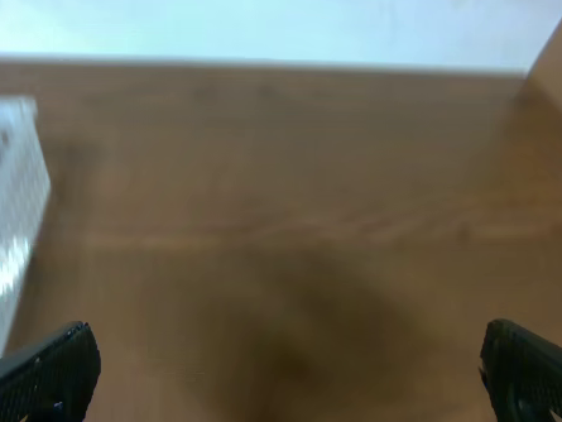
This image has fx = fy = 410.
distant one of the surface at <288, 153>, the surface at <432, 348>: the surface at <288, 153>
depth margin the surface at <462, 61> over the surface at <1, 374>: 59.5 cm
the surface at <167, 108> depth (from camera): 52.5 cm
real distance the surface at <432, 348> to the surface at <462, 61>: 51.5 cm
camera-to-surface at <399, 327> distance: 34.6 cm
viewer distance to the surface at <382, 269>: 38.5 cm
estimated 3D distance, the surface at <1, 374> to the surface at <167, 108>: 49.3 cm
